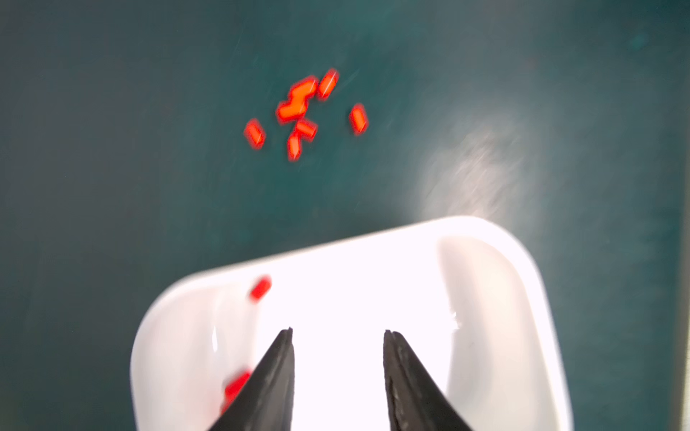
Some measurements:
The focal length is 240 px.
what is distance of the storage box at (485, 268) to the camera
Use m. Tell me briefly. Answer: 0.182 m.
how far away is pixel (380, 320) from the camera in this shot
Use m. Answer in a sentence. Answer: It's about 0.199 m away.
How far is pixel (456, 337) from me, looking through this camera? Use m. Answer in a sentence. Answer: That's 0.201 m.
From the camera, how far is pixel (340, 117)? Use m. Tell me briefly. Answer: Maybe 0.207 m.
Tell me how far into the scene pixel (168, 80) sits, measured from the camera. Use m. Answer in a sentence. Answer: Pixel (168, 80) sits about 0.207 m away.
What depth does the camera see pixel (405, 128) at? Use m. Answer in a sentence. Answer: The camera is 0.207 m from pixel (405, 128).
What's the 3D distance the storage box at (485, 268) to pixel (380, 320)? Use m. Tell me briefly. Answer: Around 0.090 m, point to point.
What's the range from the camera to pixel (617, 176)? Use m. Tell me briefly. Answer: Somewhere near 0.208 m.
